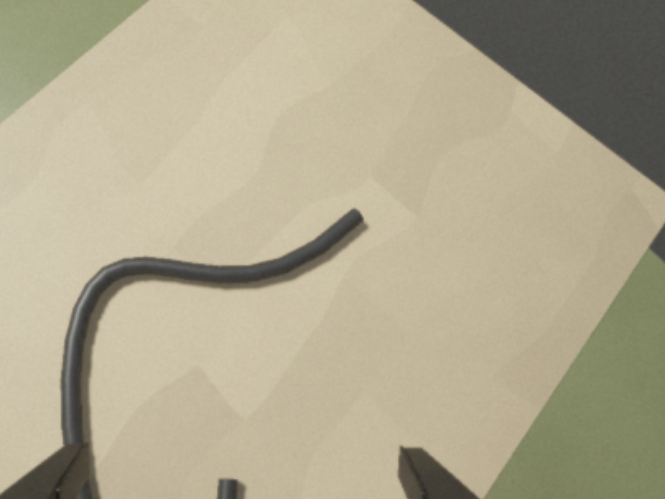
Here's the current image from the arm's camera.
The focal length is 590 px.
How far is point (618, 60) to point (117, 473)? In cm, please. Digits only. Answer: 60.5
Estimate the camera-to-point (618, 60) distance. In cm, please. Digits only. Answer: 60.9
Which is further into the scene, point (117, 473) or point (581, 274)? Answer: point (581, 274)
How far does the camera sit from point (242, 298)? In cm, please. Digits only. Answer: 19.3
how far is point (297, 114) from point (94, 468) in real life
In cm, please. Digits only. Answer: 13.8
